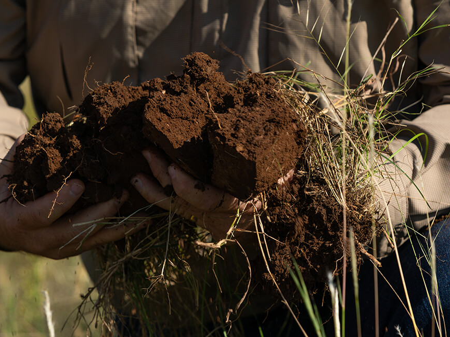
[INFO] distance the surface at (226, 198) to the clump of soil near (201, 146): 53 millimeters
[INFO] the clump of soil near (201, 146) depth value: 452 millimeters
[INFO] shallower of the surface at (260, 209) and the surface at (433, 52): the surface at (260, 209)
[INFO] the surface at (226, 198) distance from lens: 465 millimeters
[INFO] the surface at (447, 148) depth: 527 millimeters
